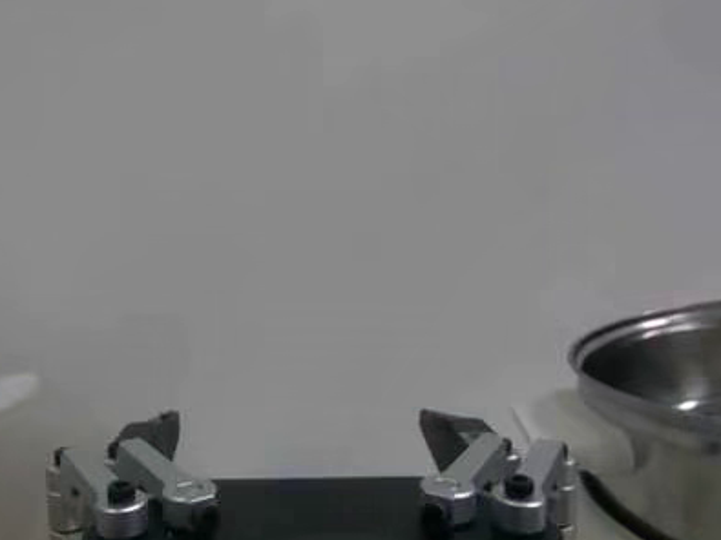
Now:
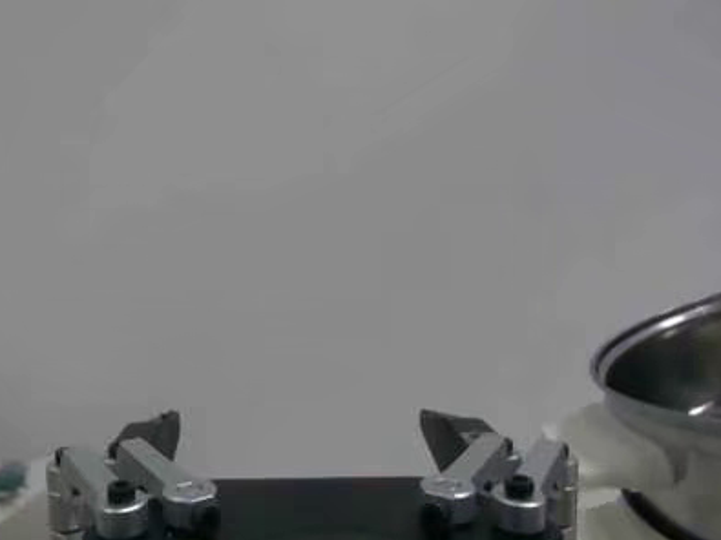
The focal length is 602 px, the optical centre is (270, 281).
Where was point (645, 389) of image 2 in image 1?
[617, 377]
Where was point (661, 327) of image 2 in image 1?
[642, 327]
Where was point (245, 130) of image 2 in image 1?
[258, 74]
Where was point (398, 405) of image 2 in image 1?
[369, 372]
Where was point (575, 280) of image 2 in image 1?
[562, 273]
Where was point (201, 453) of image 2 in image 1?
[169, 392]
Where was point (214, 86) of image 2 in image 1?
[233, 24]
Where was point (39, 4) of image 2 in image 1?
out of view
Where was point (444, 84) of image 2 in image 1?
[465, 58]
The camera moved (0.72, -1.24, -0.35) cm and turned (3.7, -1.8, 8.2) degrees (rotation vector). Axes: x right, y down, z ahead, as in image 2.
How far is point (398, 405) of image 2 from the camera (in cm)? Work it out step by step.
Same point in image 1: (369, 372)
Lens distortion: small
With the camera's turn undone = (369, 372) rotated by (-3.7, 1.8, -8.2) degrees = (405, 396)
Parallax in y = 396 - 405 = -9 px, too small to triangulate
Depth by eye ≈ 70.0 cm
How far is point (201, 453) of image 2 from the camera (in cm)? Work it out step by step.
Same point in image 1: (169, 392)
Lens distortion: small
With the camera's turn undone = (169, 392) rotated by (-3.7, 1.8, -8.2) degrees = (207, 444)
Parallax in y = 444 - 453 = -9 px, too small to triangulate
Depth by eye ≈ 74.8 cm
